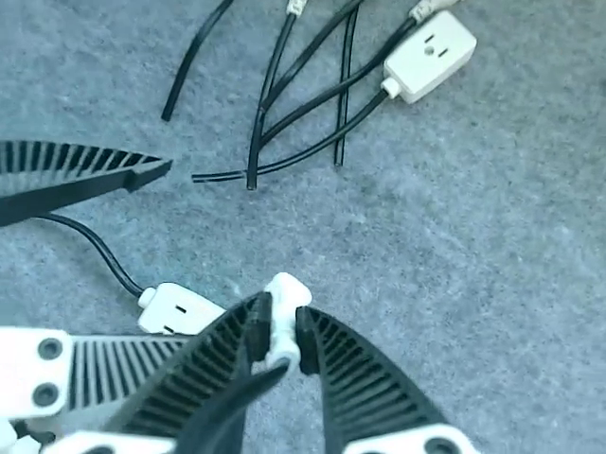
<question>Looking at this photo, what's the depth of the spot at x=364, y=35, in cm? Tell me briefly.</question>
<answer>Looking through the camera, the spot at x=364, y=35 is about 24.5 cm away.</answer>
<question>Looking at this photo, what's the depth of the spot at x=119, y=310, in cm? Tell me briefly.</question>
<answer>Looking through the camera, the spot at x=119, y=310 is about 23.1 cm away.</answer>
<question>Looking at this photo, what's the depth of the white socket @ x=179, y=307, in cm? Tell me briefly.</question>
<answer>Looking through the camera, the white socket @ x=179, y=307 is about 21.4 cm away.</answer>
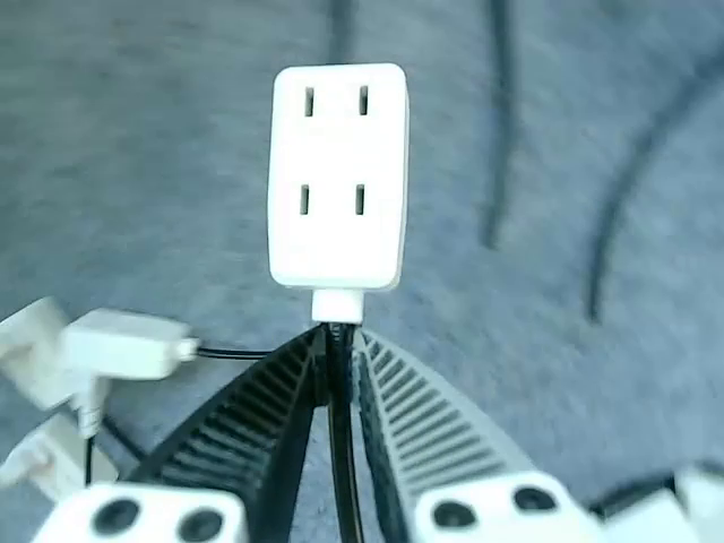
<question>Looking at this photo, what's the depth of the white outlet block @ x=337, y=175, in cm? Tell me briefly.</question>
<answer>Looking through the camera, the white outlet block @ x=337, y=175 is about 11.4 cm away.</answer>
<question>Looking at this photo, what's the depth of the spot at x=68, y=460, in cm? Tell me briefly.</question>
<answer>Looking through the camera, the spot at x=68, y=460 is about 26.2 cm away.</answer>
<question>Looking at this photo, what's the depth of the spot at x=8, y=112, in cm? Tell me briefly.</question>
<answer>Looking through the camera, the spot at x=8, y=112 is about 22.7 cm away.</answer>
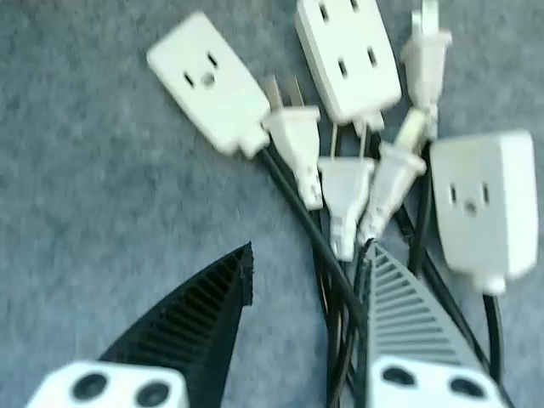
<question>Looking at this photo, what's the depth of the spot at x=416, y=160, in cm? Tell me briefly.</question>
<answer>Looking through the camera, the spot at x=416, y=160 is about 14.7 cm away.</answer>
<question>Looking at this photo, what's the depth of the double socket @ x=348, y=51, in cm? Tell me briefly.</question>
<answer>Looking through the camera, the double socket @ x=348, y=51 is about 14.0 cm away.</answer>
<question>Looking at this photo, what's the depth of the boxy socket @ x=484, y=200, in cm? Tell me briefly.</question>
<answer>Looking through the camera, the boxy socket @ x=484, y=200 is about 13.7 cm away.</answer>
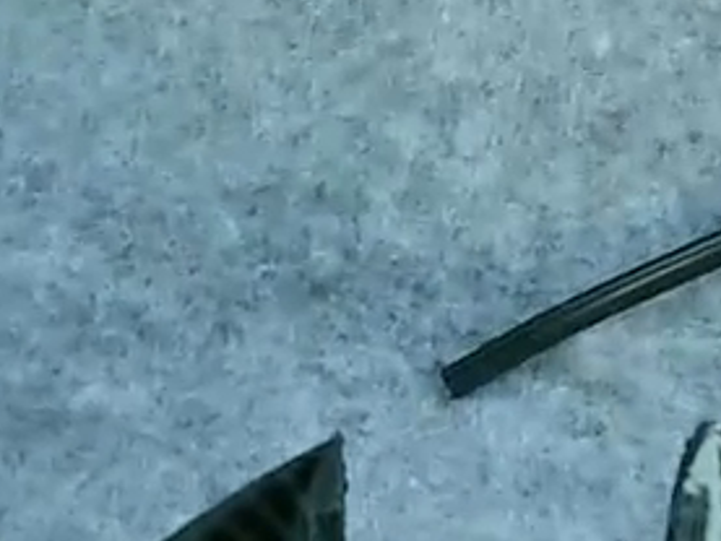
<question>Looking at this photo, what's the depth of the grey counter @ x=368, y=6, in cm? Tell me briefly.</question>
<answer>Looking through the camera, the grey counter @ x=368, y=6 is about 16.4 cm away.</answer>
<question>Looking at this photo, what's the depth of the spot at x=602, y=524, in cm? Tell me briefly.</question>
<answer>Looking through the camera, the spot at x=602, y=524 is about 15.0 cm away.</answer>
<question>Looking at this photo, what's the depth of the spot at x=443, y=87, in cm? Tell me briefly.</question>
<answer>Looking through the camera, the spot at x=443, y=87 is about 16.1 cm away.</answer>
